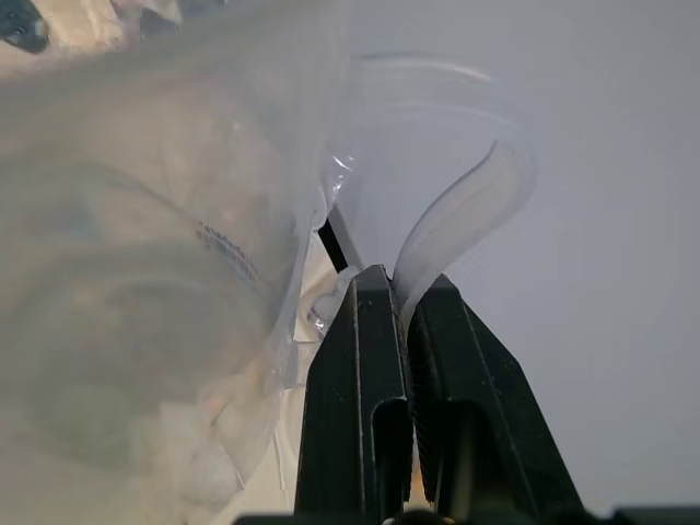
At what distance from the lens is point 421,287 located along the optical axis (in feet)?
0.260

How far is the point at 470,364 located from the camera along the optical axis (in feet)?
0.212

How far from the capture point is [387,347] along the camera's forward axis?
6.7 cm

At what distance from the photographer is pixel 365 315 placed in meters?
0.073

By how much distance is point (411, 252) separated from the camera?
0.278ft

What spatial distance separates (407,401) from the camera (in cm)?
6.2

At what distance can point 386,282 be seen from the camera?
0.080m

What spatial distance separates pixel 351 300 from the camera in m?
0.077

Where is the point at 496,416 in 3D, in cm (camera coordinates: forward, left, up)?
(6.0, -2.1, -2.1)

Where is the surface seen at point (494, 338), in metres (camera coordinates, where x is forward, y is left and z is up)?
(0.071, -0.024, -0.012)

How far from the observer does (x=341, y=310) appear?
0.076 meters

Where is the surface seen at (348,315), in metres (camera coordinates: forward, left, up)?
(0.074, 0.000, -0.009)
